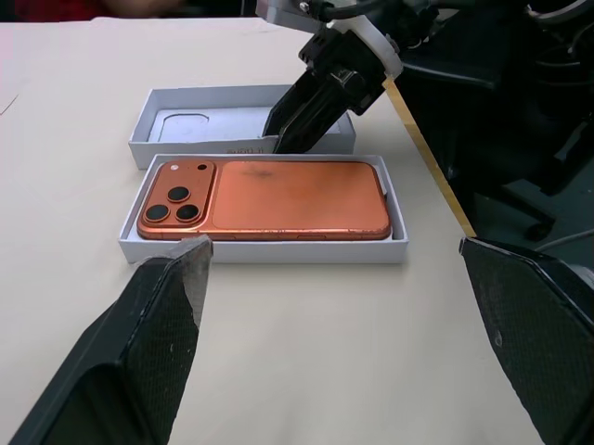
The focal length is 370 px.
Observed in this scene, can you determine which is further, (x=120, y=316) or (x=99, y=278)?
(x=99, y=278)

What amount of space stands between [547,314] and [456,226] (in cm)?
19.9

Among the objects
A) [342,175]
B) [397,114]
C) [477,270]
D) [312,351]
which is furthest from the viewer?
[397,114]

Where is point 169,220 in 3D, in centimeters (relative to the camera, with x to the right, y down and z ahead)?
(-7.9, -0.2, 22.5)

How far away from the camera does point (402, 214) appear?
258 millimetres

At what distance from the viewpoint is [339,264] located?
0.224 meters

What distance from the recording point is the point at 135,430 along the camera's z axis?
0.205 feet

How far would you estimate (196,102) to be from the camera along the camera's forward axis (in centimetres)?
35.2

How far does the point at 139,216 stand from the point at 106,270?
0.038 meters

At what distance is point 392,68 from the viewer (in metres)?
0.238

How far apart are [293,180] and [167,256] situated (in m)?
0.180

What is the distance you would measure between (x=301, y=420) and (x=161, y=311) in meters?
0.123

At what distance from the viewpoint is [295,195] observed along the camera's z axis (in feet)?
0.802

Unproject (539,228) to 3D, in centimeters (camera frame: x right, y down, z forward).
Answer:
(68.0, 1.3, 101.6)

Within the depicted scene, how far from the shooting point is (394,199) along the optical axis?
0.806ft

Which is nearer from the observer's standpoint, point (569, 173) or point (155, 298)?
point (155, 298)

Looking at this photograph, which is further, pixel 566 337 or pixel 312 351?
pixel 312 351

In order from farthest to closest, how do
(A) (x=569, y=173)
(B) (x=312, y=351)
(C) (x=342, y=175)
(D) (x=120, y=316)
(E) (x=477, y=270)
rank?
1. (A) (x=569, y=173)
2. (C) (x=342, y=175)
3. (B) (x=312, y=351)
4. (E) (x=477, y=270)
5. (D) (x=120, y=316)

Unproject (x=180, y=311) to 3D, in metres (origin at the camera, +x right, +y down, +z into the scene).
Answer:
(-0.024, 0.018, 0.075)

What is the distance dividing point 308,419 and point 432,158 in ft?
0.765

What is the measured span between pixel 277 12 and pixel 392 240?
0.528 feet

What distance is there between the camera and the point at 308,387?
17.4cm

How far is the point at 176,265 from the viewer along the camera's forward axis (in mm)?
76
